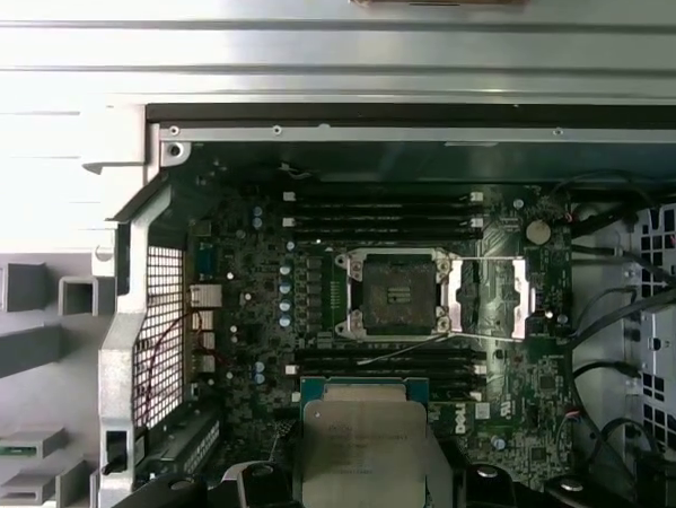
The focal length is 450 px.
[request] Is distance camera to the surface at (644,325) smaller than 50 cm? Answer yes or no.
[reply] yes
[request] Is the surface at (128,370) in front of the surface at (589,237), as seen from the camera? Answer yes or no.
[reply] yes
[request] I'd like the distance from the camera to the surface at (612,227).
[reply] Somewhere near 38.5 cm.
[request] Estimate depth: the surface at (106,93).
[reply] Around 38.9 cm.
